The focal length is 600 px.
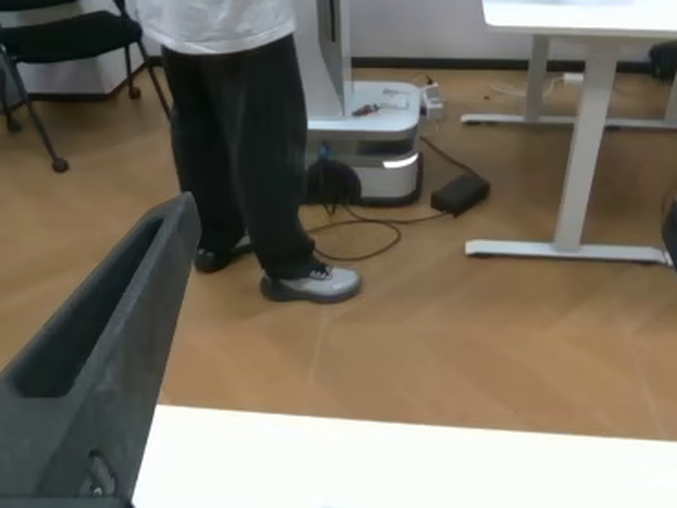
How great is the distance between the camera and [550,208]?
6.412ft

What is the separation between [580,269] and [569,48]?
1753mm

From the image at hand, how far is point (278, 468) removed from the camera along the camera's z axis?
0.446 m

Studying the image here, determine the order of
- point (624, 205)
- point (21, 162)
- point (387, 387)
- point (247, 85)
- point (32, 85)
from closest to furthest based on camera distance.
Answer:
1. point (247, 85)
2. point (387, 387)
3. point (624, 205)
4. point (21, 162)
5. point (32, 85)

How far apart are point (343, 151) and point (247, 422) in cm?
157.8

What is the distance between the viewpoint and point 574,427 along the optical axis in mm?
1272

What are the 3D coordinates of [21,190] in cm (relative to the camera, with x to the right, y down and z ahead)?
(-115.0, -23.3, 224.6)

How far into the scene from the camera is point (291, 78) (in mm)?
1300

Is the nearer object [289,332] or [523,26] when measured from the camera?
[523,26]

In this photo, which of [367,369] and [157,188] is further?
[157,188]

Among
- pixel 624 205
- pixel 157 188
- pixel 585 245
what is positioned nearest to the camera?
pixel 585 245

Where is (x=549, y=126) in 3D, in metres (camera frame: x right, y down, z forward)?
(0.903, -0.547, 2.462)

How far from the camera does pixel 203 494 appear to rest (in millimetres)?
433

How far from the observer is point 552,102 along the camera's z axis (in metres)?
2.670

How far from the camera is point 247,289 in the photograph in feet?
5.620

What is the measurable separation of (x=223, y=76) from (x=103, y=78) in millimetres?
1868

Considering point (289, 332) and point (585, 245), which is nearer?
point (289, 332)

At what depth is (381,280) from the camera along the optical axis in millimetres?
1709

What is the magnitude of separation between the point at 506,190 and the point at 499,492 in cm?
176.6

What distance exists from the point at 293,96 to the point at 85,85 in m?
1.957

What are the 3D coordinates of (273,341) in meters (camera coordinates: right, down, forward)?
(-0.163, 0.222, 1.543)

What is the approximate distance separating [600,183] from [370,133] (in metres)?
0.877

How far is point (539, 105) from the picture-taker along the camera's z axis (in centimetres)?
243.6
